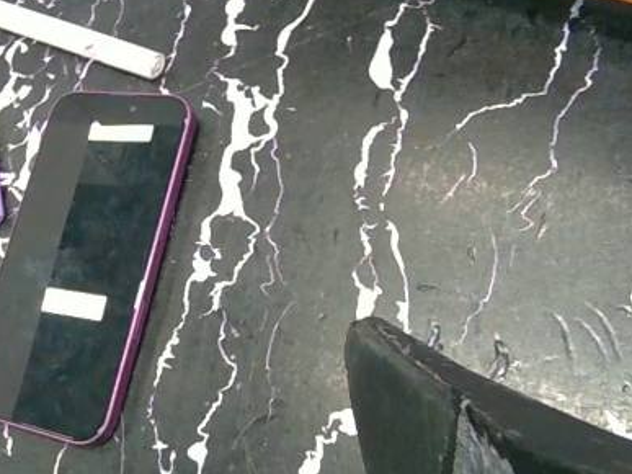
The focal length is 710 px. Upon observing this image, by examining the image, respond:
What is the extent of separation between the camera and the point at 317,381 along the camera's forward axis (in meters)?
0.252

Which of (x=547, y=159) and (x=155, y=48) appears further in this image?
(x=155, y=48)

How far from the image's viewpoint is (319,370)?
9.96 inches

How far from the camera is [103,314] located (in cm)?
26.5

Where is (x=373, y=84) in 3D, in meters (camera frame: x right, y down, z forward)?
(0.021, -0.060, 0.289)

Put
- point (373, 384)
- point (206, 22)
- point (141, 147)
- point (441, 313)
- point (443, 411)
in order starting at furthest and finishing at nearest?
point (206, 22) > point (141, 147) > point (441, 313) > point (373, 384) > point (443, 411)

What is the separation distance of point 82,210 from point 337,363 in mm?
120

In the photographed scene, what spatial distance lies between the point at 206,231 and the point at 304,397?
0.076 meters

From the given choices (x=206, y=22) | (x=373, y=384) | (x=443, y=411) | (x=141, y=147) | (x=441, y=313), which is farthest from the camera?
(x=206, y=22)

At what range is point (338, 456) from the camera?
0.242 m

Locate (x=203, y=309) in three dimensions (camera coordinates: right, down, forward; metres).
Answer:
(-0.044, 0.028, 0.269)

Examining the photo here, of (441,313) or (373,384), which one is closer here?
(373,384)

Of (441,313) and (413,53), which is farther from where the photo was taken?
(413,53)

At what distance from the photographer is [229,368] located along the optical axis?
259 mm

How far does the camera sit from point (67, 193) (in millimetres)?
286

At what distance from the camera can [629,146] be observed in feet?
0.859

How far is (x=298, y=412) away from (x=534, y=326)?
0.271ft

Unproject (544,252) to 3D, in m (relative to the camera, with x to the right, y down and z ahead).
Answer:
(0.074, 0.005, 0.254)

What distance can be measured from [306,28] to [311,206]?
8.2 centimetres

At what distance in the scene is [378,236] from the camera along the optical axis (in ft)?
0.875

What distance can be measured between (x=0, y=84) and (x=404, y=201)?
0.674 feet

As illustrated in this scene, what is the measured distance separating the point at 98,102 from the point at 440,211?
0.150m

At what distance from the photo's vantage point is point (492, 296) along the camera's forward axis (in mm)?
252
